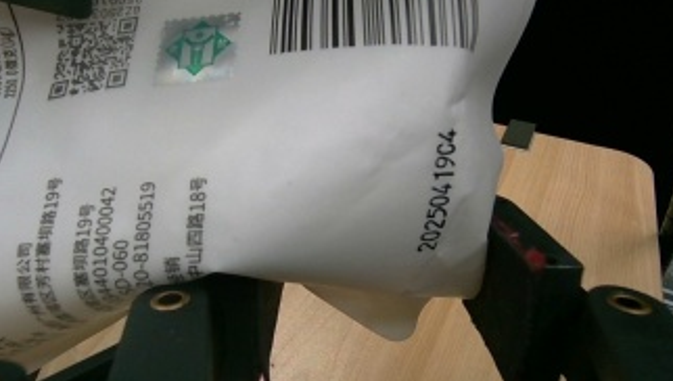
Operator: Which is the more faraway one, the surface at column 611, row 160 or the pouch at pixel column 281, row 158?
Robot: surface at column 611, row 160
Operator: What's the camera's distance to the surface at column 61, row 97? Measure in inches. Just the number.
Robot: 2.7
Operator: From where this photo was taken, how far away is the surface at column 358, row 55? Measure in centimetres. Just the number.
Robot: 6.4
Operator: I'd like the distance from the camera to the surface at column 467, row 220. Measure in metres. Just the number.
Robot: 0.070
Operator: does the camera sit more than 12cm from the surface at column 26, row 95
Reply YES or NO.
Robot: NO.
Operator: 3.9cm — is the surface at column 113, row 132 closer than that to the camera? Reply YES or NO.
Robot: NO.
